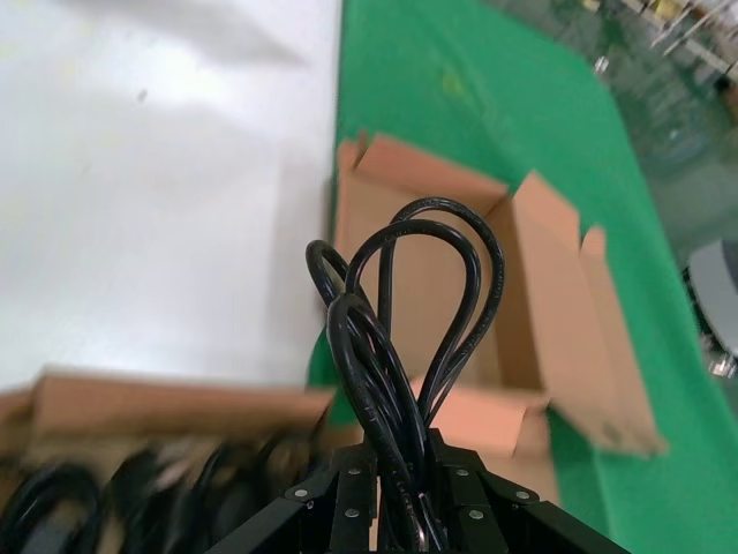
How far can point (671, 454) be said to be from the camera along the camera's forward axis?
521 mm

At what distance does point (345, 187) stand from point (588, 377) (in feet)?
1.076

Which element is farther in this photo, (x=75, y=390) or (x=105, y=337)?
(x=105, y=337)

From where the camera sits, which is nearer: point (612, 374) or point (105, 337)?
point (105, 337)

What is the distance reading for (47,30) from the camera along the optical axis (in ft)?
1.344

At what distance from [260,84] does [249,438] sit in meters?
0.375

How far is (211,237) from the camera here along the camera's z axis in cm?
38.9

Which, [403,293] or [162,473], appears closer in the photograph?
[162,473]

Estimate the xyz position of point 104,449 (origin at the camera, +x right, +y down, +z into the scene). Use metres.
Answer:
(-0.166, 0.105, 0.277)

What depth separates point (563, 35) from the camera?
3254 millimetres

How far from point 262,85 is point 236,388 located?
14.03 inches

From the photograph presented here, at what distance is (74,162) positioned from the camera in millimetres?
365

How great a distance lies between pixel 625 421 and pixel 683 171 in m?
3.323

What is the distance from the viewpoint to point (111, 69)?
0.421m

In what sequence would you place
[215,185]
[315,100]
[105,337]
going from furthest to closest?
1. [315,100]
2. [215,185]
3. [105,337]

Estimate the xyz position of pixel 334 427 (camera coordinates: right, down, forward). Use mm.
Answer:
(-28, 112, 341)

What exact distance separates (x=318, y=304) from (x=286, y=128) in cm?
20.5

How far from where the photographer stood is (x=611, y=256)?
659mm

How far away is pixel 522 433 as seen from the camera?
429 mm

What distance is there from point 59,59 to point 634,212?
79.9 cm

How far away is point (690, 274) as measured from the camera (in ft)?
6.821

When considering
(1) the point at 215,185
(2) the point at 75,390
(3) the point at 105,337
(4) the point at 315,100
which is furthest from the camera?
(4) the point at 315,100

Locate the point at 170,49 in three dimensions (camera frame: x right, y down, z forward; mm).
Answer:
(-209, -239, 463)
